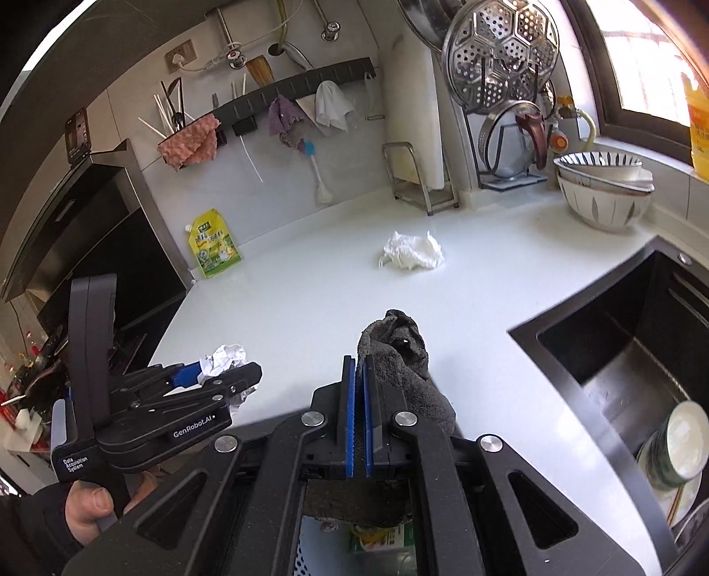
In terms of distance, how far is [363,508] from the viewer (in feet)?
0.311

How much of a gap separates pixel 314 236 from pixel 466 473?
0.671 metres

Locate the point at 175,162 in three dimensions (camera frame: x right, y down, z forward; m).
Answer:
(-0.432, -0.334, 0.483)

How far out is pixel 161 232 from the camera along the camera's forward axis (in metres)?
0.621

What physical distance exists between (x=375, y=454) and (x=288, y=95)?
2.390ft

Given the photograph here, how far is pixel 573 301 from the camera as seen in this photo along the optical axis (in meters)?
0.245

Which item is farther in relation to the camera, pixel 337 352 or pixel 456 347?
pixel 337 352

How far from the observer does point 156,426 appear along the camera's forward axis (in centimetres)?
10.1

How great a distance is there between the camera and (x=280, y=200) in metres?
0.700

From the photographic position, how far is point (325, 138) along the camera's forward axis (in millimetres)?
628

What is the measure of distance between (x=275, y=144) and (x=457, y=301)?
2.009 feet

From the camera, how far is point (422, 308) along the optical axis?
0.329 metres

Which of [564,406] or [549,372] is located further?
[549,372]

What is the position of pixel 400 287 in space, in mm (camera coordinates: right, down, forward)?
(63, -20, 379)

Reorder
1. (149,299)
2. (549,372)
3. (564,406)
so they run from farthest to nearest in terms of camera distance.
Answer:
(149,299)
(549,372)
(564,406)

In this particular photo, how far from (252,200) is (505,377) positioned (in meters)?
0.722

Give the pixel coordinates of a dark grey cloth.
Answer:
[408, 363]

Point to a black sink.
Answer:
(621, 355)

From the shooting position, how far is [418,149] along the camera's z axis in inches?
19.13
